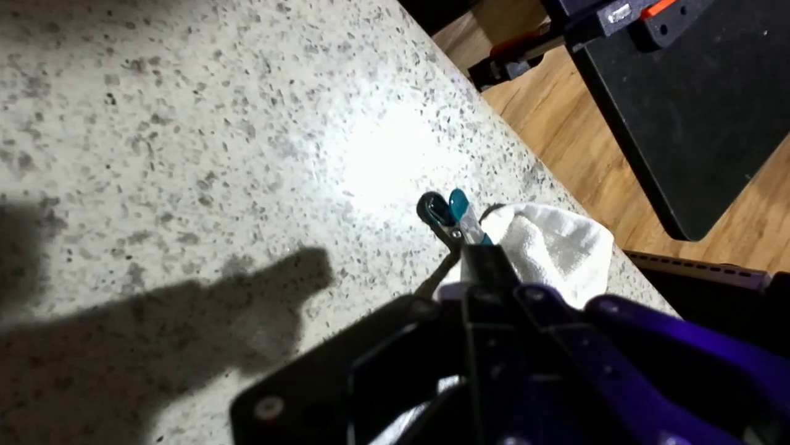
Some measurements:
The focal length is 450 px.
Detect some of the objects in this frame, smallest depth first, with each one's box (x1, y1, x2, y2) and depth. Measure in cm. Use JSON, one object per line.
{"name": "white cloth", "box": [442, 203, 613, 309], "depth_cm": 27.1}
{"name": "black flat panel", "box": [572, 0, 790, 240], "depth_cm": 36.0}

